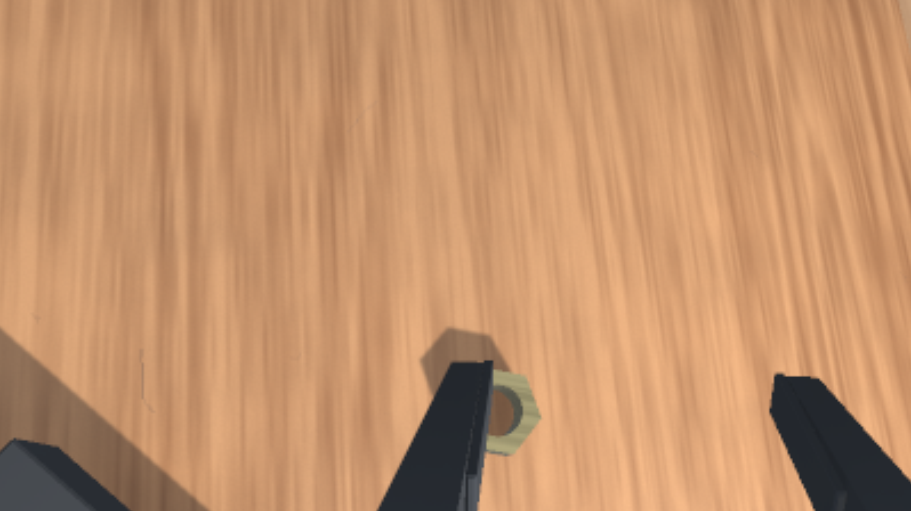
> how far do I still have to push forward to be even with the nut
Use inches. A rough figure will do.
4
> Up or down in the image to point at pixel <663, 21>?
up
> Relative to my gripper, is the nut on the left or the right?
left
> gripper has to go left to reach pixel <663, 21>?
no
